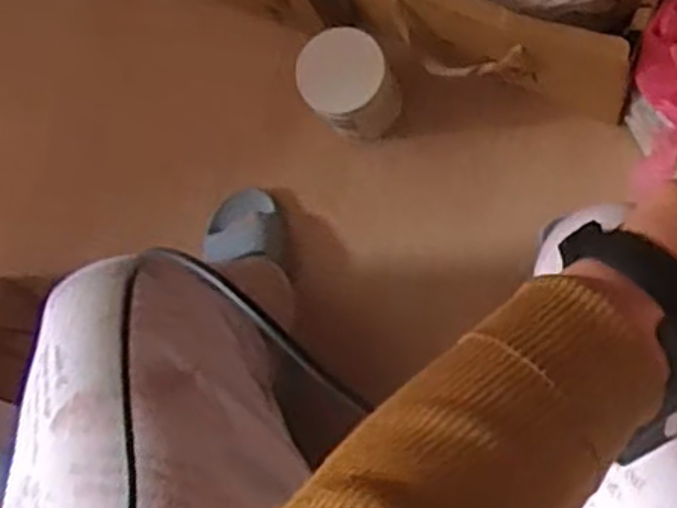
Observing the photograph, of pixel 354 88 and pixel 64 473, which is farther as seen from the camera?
pixel 354 88

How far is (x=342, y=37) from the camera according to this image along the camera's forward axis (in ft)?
3.065

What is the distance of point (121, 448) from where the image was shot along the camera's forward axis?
1.544ft

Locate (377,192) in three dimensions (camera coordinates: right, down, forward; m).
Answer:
(0.049, -0.077, 1.068)

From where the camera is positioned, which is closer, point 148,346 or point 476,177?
point 148,346

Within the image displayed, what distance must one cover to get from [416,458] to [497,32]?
0.600m

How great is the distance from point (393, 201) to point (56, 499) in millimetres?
646

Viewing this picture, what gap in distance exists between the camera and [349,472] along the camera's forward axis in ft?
0.905

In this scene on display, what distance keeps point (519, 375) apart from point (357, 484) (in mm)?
65

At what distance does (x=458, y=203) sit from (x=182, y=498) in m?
0.652

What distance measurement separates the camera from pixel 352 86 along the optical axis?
3.078 ft

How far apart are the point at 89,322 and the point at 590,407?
322 mm

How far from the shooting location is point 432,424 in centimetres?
28.7

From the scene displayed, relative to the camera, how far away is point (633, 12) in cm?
80.9

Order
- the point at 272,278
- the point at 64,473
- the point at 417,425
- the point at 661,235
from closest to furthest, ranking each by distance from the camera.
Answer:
the point at 417,425, the point at 661,235, the point at 64,473, the point at 272,278

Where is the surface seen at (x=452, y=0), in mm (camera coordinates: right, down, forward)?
(107, -242, 783)

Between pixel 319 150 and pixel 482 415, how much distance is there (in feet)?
2.702

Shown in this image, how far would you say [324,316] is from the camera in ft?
3.464

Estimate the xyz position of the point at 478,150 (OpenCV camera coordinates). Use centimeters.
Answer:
(17.6, -13.1, 105.8)

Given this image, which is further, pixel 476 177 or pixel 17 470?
pixel 476 177

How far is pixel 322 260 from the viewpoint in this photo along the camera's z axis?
1061mm

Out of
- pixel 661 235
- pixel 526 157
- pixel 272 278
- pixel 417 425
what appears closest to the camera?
pixel 417 425

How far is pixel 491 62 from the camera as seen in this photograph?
0.887 meters
